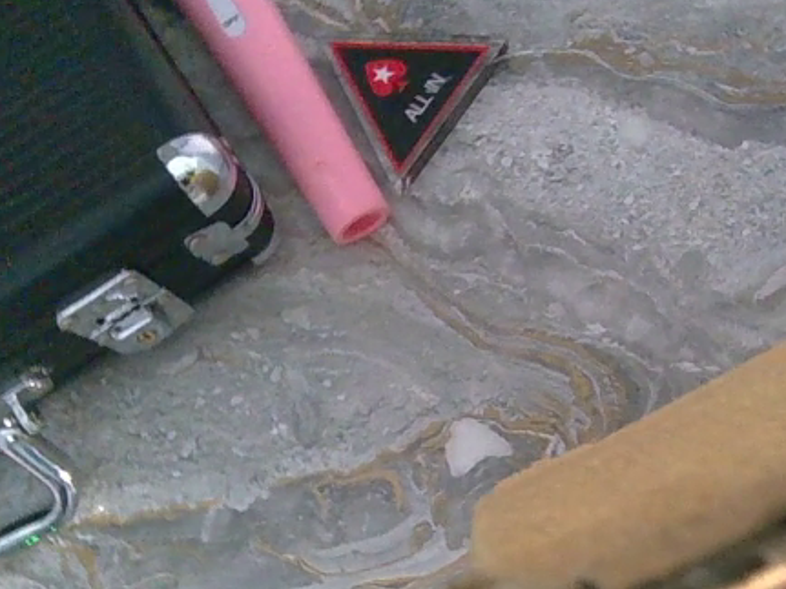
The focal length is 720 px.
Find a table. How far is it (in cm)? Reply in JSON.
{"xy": [734, 192], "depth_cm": 25.2}
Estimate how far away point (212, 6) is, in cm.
23.3
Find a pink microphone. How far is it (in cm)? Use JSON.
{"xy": [285, 92], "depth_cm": 23.4}
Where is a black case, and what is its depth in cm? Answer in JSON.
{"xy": [20, 172], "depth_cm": 18.8}
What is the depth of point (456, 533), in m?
0.23
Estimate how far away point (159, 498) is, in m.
0.24
